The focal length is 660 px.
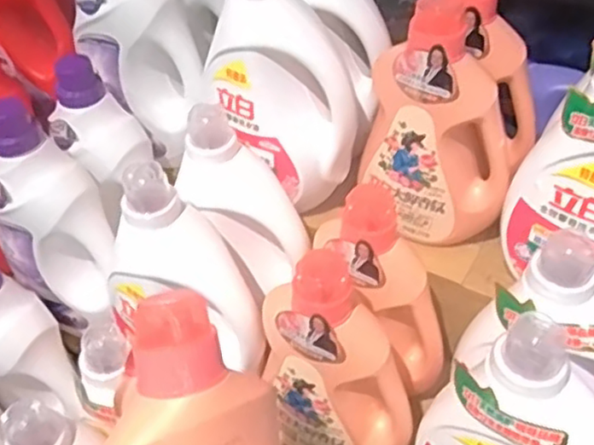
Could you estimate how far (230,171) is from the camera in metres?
0.79

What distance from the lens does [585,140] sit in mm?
646

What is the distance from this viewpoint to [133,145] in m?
0.88

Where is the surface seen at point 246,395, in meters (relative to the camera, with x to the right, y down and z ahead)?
(-0.035, 0.119, 0.452)

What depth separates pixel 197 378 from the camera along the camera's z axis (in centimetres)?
42.6

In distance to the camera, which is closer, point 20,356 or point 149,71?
point 20,356

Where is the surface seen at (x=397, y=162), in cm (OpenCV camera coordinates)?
(12.2, -7.3, 80.3)

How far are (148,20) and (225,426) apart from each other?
590 millimetres

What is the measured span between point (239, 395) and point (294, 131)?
0.43 meters

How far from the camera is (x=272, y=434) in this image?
46.6 centimetres

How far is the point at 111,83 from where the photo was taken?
92.5cm

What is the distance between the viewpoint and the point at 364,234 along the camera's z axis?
2.329ft

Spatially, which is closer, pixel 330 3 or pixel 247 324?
pixel 247 324

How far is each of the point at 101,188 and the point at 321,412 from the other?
419 millimetres

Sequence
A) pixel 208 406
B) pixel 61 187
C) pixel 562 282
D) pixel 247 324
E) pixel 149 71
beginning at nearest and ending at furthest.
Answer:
1. pixel 208 406
2. pixel 562 282
3. pixel 247 324
4. pixel 61 187
5. pixel 149 71

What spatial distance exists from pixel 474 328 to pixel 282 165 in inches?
12.03

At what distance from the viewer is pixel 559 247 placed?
626mm

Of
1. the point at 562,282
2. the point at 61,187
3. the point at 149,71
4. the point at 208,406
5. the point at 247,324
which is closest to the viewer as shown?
the point at 208,406

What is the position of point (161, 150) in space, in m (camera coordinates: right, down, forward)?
(-0.202, -0.108, 0.973)

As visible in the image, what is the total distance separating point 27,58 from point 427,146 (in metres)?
0.64

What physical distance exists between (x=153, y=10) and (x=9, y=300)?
0.41 metres

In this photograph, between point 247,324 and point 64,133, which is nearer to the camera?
point 247,324

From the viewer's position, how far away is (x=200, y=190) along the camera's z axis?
2.600ft
